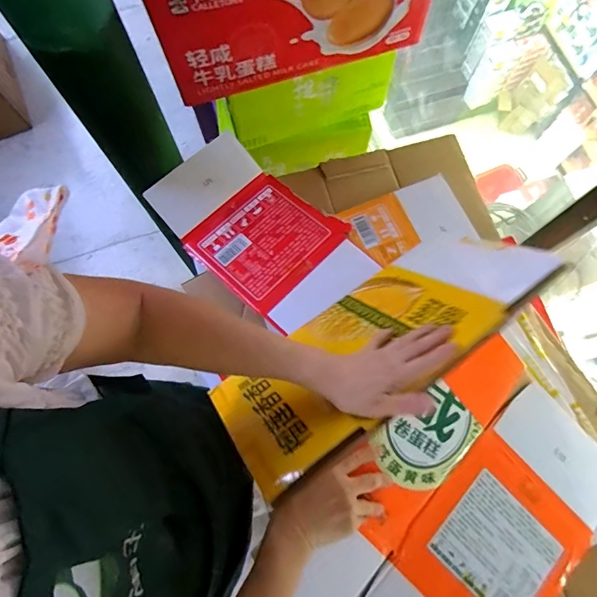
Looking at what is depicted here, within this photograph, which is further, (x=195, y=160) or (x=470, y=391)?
(x=195, y=160)

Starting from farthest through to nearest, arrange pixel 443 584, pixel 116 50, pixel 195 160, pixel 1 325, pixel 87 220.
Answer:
pixel 87 220, pixel 195 160, pixel 443 584, pixel 116 50, pixel 1 325

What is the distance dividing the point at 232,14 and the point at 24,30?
0.24m

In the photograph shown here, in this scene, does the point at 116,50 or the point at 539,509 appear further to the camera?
the point at 539,509

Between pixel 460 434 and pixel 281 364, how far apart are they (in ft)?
0.98

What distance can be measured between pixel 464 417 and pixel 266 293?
340mm

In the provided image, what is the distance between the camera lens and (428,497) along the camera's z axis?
20.59 inches

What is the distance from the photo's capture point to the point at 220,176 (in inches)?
28.47

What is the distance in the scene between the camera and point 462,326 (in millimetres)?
445

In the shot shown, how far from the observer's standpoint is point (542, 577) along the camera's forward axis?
1.756 feet

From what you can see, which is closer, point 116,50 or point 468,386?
point 116,50

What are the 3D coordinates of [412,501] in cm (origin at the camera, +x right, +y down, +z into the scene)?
(14.6, 26.0, 51.7)

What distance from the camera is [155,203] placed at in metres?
0.70

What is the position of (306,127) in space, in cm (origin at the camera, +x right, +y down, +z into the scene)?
(1.7, -37.2, 88.0)

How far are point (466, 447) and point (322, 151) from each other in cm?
69.8

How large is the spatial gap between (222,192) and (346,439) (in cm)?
51.1

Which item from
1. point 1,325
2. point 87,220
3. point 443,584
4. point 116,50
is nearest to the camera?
point 1,325

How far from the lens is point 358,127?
916mm

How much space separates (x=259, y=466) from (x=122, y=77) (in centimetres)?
48.9

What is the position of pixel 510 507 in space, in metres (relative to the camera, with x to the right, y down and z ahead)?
(0.285, 0.281, 0.544)

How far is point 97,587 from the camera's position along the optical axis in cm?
24.3

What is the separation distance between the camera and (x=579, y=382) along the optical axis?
66.4cm

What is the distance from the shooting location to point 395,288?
0.56m
